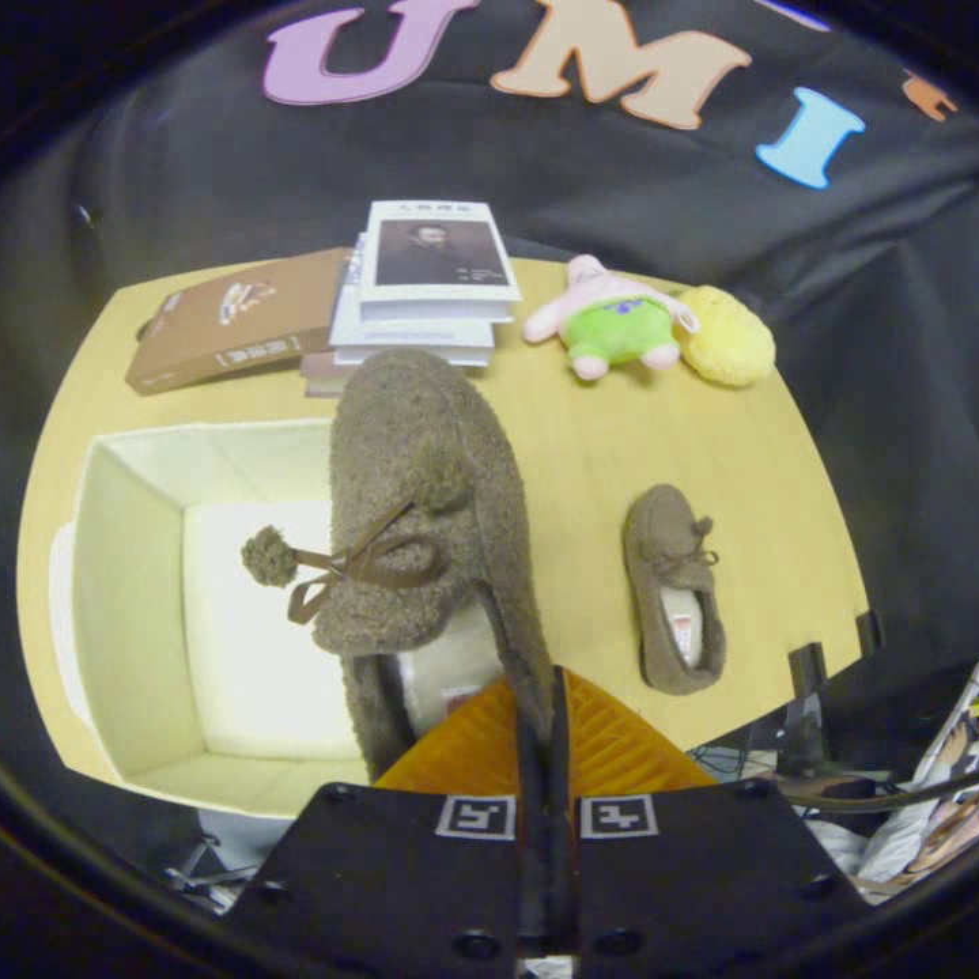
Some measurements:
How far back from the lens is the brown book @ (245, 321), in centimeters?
37
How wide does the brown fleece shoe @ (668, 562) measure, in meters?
0.07
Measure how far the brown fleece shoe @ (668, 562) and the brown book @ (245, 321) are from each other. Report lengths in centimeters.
53
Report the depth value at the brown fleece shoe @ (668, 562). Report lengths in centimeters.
39
